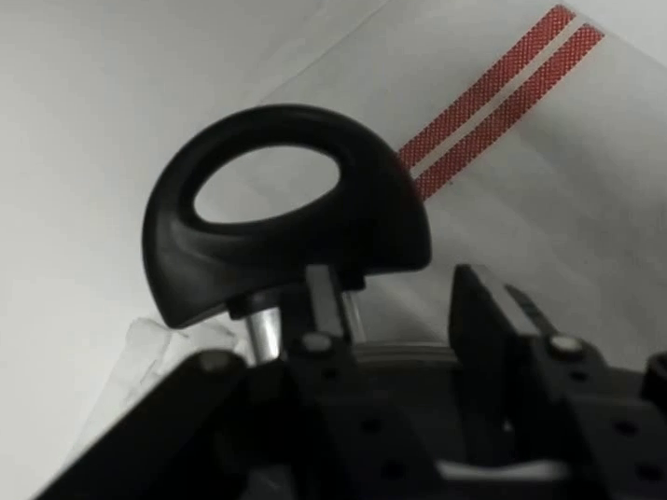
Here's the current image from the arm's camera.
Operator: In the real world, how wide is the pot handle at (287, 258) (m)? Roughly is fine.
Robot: Around 0.05 m across.
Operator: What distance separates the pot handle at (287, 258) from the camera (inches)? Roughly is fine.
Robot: 7 in.
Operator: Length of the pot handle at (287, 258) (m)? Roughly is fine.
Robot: I make the pot handle at (287, 258) about 0.08 m.
